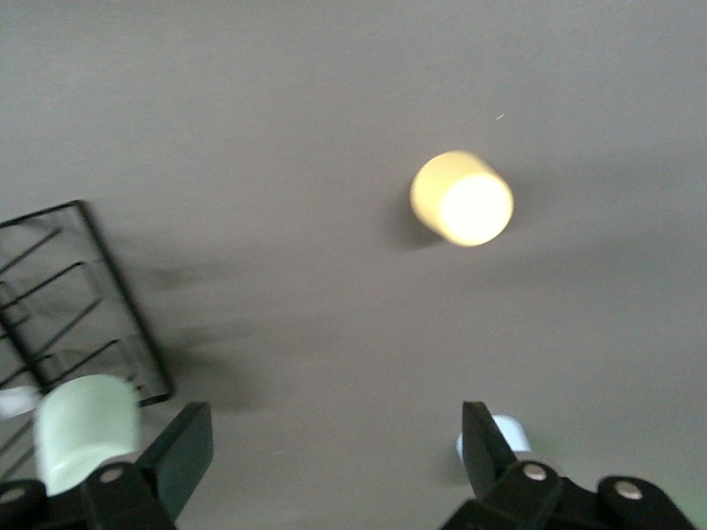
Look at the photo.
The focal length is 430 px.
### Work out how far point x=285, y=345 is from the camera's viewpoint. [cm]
46.3

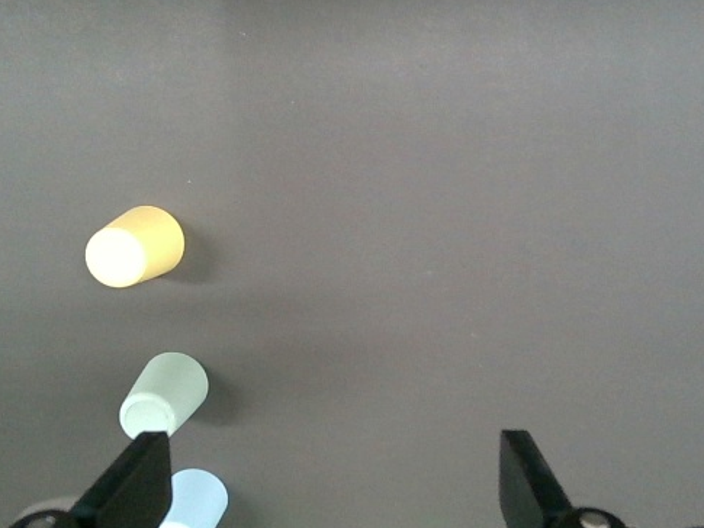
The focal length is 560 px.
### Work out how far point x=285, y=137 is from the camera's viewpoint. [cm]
57.3

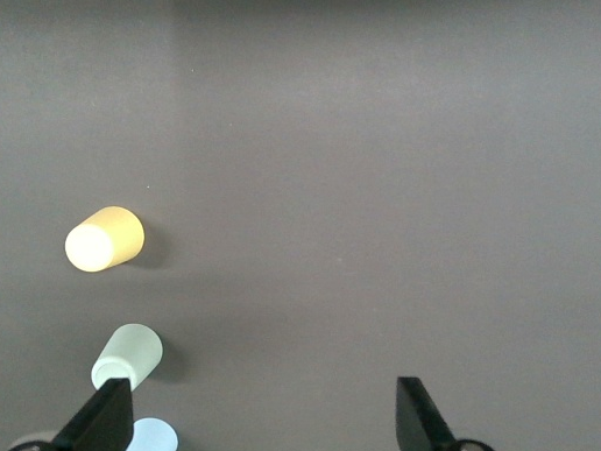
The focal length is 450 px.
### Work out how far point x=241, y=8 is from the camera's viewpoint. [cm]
54.7

